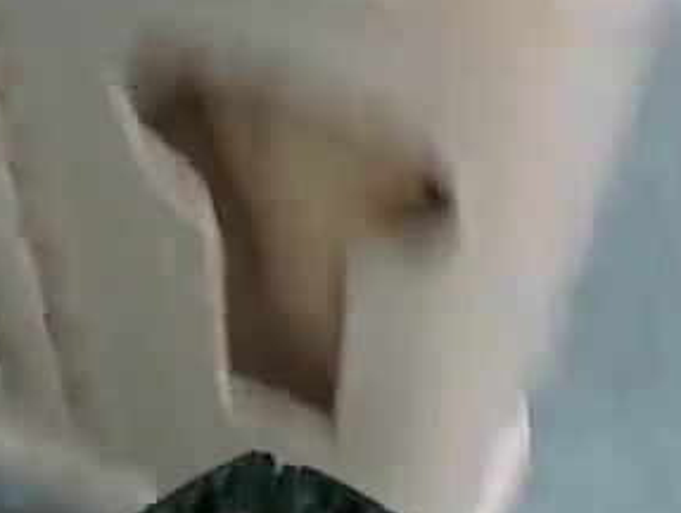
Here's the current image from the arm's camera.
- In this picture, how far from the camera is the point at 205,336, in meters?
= 0.177
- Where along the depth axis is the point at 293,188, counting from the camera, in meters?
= 0.150
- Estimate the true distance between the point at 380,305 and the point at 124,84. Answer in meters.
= 0.047
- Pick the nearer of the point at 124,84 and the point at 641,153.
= point at 124,84
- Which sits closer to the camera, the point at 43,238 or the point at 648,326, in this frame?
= point at 43,238
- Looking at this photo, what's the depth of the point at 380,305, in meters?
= 0.155
